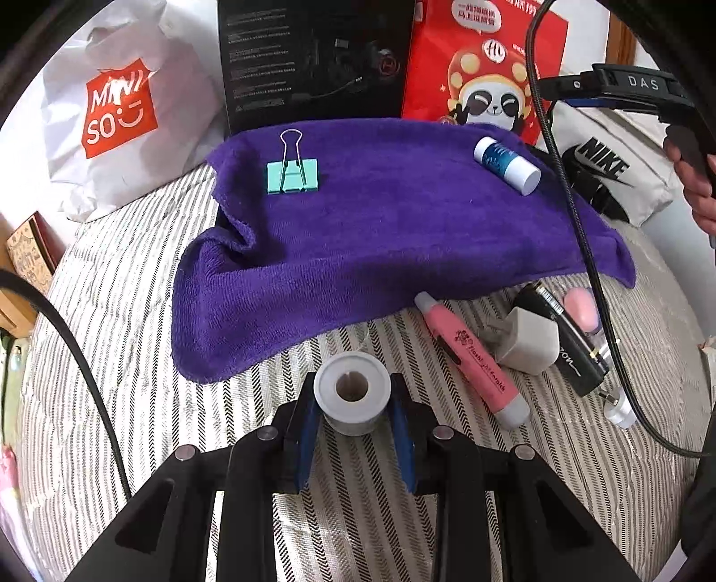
- Which is at a greater distance from the camera, the black tube seen at (x=566, y=340) or the teal binder clip seen at (x=293, y=175)?
- the teal binder clip
- Could you estimate how far the pink pen seen at (x=470, y=356) is from the camera?
- 4.9 inches
- Range to the white-and-blue bottle seen at (x=508, y=165)?
- 8.8 inches
- What's the z-distance of the purple towel seen at (x=381, y=233) from the camera?
- 7.1 inches
- Please report the distance between the lens and the white charger plug seen at (x=528, y=340).
- 4.5 inches
- Taking depth into account, what's the distance between the pink pen seen at (x=470, y=356) and the purple towel seen at (x=381, y=233)?
- 3.9 inches
